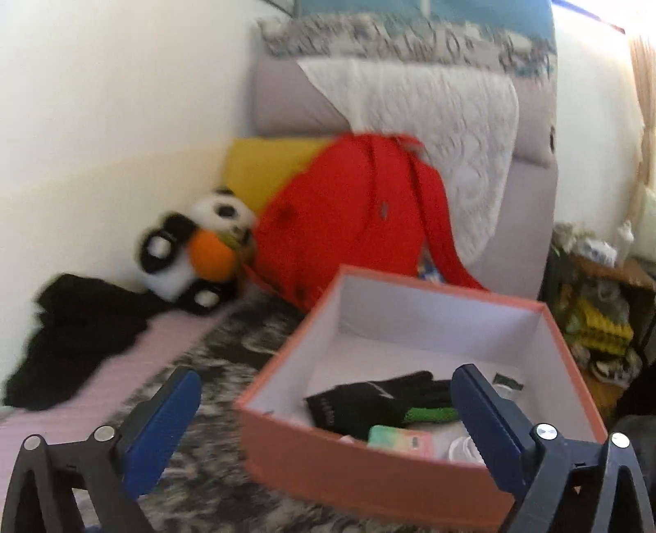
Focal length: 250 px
Distance (the spot at pixel (x=236, y=215), the pink box @ (x=361, y=472))	564 mm.
depth reading for the spot at pixel (x=236, y=476)	233 mm.
depth to the spot at pixel (x=263, y=386)	216 mm.
red backpack in frame	Yes.
distance from the orange ball @ (x=197, y=246) to the spot at pixel (x=110, y=209)	227 mm.
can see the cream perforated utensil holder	No.
